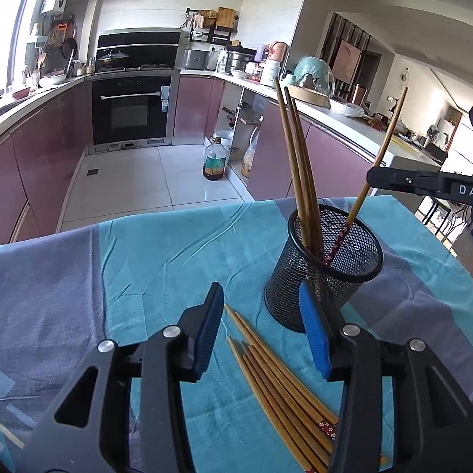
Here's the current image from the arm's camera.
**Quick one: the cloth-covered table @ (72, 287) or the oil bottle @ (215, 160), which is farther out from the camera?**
oil bottle

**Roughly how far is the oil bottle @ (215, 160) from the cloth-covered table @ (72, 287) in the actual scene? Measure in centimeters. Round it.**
165

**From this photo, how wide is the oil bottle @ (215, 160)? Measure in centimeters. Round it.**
18

